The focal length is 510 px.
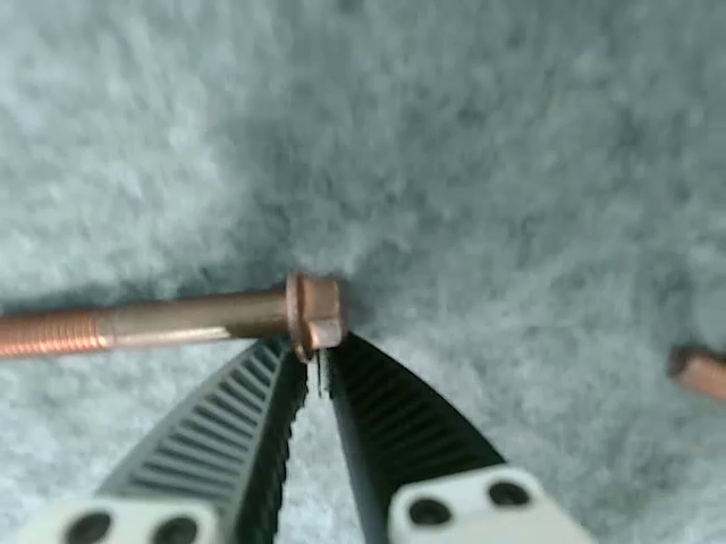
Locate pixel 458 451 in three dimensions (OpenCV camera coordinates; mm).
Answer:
(16, 29, 86)

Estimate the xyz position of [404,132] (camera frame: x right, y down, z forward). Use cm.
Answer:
(0.8, -2.8, 9.9)

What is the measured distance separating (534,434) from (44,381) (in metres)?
0.130

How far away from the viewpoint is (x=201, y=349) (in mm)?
121

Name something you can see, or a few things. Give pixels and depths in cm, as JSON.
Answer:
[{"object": "held bolt", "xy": [171, 321], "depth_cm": 11.4}]

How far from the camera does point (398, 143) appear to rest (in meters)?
0.100

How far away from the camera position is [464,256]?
11.5 centimetres

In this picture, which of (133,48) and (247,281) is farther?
(247,281)

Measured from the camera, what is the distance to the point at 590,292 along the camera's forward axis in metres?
0.123

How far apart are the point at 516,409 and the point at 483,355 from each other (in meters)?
0.023

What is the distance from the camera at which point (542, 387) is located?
0.451 feet

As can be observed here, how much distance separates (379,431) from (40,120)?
0.083 meters

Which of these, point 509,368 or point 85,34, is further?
point 509,368

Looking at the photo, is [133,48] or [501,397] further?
[501,397]

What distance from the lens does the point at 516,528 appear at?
69 mm

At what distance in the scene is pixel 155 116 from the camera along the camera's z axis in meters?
0.093

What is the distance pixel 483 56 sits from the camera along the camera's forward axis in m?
0.093

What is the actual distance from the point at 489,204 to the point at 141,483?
0.083m
